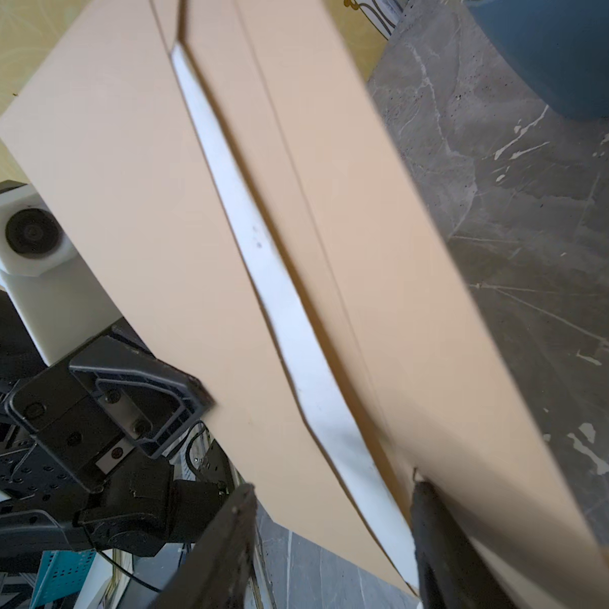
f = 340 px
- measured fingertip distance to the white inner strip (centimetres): 2.4
